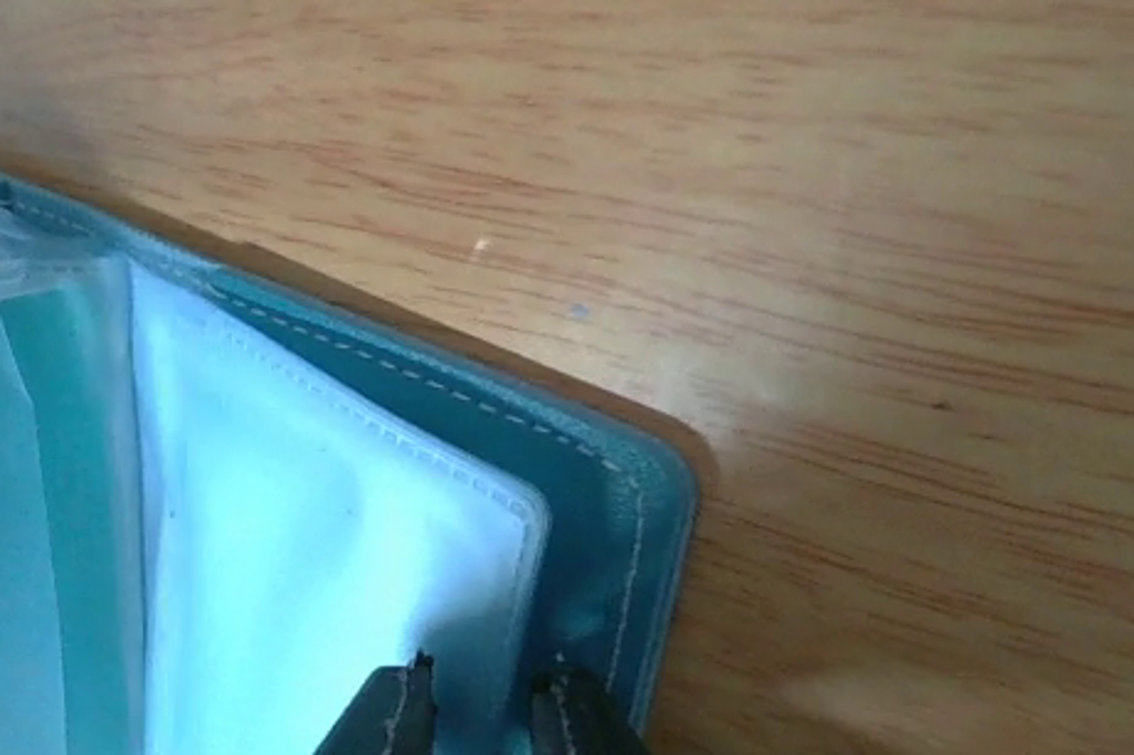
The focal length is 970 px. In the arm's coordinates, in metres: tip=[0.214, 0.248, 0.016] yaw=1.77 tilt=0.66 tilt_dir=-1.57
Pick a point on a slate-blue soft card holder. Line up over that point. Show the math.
Slate-blue soft card holder: pixel (617, 489)
Spot straight below the gripper: (483, 716)
Error right in the image ≈ 0.010 m
Error up in the image ≈ 0.026 m
Image right, in the arm's axes = (cos(yaw), sin(yaw)) = (cos(1.77), sin(1.77)) = (-0.198, 0.980)
Image up, in the arm's axes = (-sin(yaw), cos(yaw)) = (-0.980, -0.198)
Move = error right × image right + error up × image up = 0.010 × (-0.198, 0.980) + 0.026 × (-0.980, -0.198) = (-0.027, 0.005) m
New position = tip + move = (0.214, 0.248) + (-0.027, 0.005) = (0.187, 0.253) m
Length of the move = √((-0.027)² + 0.005²) = 0.027 m
Already lined up (within 0.02 m)? 0.027 ≥ 0.02, so no
